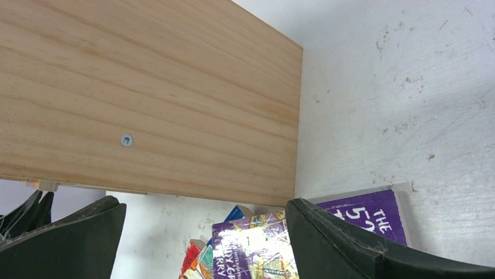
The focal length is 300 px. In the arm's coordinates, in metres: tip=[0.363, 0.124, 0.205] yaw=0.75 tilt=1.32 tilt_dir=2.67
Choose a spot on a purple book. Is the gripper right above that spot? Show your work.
Purple book: at (369, 210)
Where the gripper would land: (368, 220)
Error right in the image ≈ 0.001 m
Error up in the image ≈ 0.009 m
Image right, in the arm's axes = (cos(yaw), sin(yaw)) = (cos(0.75), sin(0.75)) = (0.732, 0.682)
Image up, in the arm's axes = (-sin(yaw), cos(yaw)) = (-0.682, 0.732)
Move = error right * image right + error up * image up = 0.001 * (0.732, 0.682) + 0.009 * (-0.682, 0.732) = (-0.005, 0.007) m
Target = tip + move = (0.363, 0.124) + (-0.005, 0.007) = (0.358, 0.131) m
Length of the move = sqrt((-0.005)^2 + 0.007^2) = 0.009 m
Lined up (within 0.02 m)? 0.009 < 0.02, so yes
